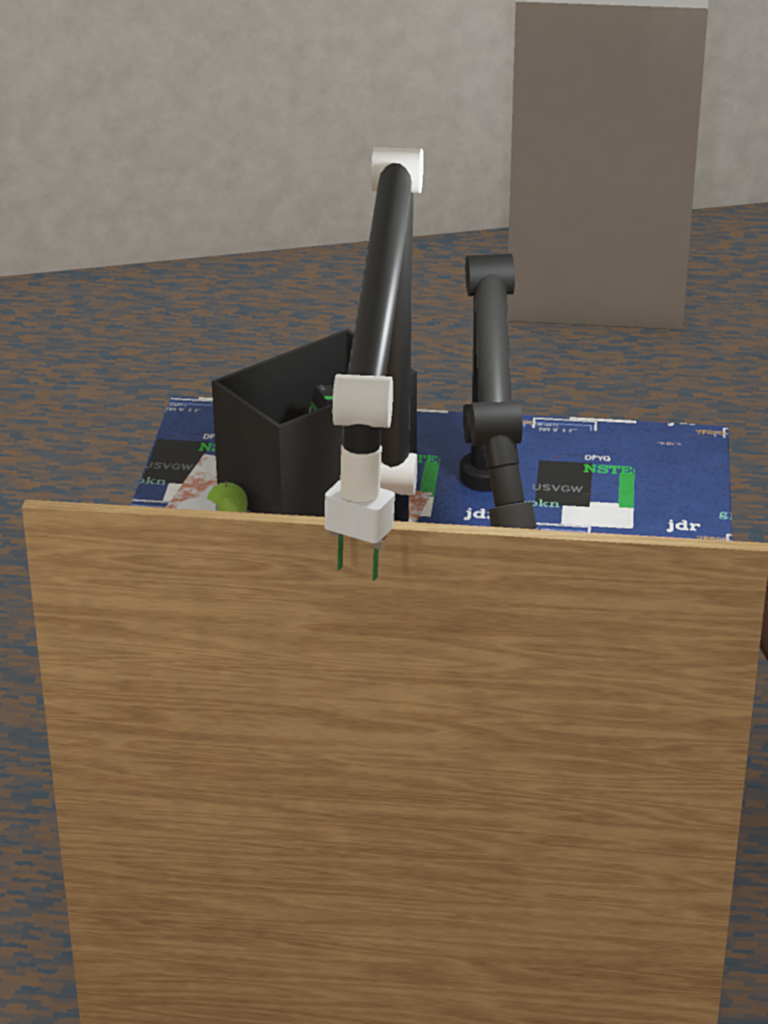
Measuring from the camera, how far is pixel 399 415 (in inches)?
145.42

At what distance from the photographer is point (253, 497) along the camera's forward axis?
3.91 meters

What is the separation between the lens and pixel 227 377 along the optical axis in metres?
3.89

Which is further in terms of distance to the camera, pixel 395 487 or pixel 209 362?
pixel 209 362

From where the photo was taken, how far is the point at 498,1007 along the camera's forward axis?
146.14 inches

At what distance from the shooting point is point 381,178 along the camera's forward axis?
3.49 metres

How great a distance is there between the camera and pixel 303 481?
12.626 ft

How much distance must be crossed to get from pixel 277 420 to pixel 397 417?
0.39 metres

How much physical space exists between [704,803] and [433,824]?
0.42m

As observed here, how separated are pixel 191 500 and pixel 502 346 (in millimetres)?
588

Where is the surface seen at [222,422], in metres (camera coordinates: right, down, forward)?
(-0.283, -0.157, 3.905)

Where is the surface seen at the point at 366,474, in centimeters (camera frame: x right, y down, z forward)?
(-2.4, -5.2, 309.7)

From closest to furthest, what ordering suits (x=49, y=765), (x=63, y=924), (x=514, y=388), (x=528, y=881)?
(x=528, y=881) → (x=63, y=924) → (x=49, y=765) → (x=514, y=388)

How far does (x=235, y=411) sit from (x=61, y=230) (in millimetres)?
2775

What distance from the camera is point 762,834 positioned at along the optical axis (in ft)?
14.72

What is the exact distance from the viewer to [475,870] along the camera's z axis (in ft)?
11.64

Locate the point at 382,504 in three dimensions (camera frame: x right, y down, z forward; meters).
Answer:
(-0.002, -0.011, 3.121)

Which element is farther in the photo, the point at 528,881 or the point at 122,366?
the point at 122,366

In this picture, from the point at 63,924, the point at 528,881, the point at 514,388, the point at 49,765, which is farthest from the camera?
the point at 514,388

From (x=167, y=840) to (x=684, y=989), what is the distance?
879 millimetres

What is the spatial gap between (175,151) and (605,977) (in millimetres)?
3431

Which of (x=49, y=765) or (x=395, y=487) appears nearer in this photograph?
(x=395, y=487)

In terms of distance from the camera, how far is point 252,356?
6109 millimetres
